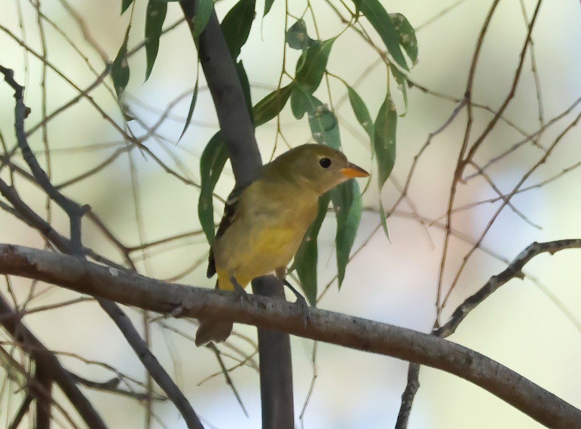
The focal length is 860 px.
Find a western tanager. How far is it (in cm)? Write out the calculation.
Pixel: (270, 221)
Edges: (195, 343), (326, 148)
Apparent size = √((326 − 195)² + (343 − 148)²) = 235 px
Real size ≈ 14.8 cm
Distance from the camera = focal length × real size / apparent size = 860 × 14.8 / 235 = 54.2 cm
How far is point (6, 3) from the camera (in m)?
0.698
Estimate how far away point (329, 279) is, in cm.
74.2
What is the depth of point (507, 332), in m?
0.723
